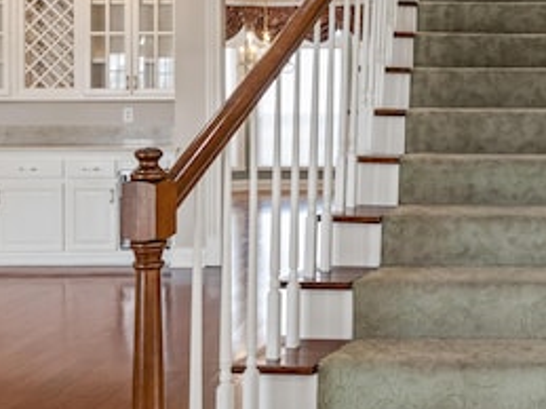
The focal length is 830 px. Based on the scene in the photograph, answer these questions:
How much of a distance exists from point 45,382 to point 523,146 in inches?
91.5

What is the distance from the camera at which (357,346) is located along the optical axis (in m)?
2.56

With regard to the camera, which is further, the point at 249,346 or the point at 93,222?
the point at 93,222

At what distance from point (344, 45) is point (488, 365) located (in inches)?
48.0

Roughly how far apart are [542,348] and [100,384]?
7.01 ft

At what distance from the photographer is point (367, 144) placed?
10.9 feet

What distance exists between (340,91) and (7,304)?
11.3 ft

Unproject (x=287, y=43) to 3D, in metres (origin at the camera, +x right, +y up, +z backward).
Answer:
(0.04, 0.45, -2.35)

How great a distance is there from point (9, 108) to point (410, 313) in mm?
5735

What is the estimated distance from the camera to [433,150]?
131 inches

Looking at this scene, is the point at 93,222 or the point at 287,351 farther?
the point at 93,222

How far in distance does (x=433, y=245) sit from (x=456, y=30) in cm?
155

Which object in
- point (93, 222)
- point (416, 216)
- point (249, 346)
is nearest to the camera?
point (249, 346)

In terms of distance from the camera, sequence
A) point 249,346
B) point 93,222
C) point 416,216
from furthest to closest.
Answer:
1. point 93,222
2. point 416,216
3. point 249,346

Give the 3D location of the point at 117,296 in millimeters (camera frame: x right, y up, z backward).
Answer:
(-977, -580, -5776)

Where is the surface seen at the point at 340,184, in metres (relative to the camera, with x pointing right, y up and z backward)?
(0.24, 0.07, -2.99)

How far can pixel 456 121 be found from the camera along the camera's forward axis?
3311mm

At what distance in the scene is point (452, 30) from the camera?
13.1 feet

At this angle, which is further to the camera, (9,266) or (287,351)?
(9,266)

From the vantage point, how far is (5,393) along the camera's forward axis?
3863 millimetres

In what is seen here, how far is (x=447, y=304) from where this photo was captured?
2.62 meters

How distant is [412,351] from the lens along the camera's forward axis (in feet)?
8.15

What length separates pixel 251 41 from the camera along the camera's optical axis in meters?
12.2
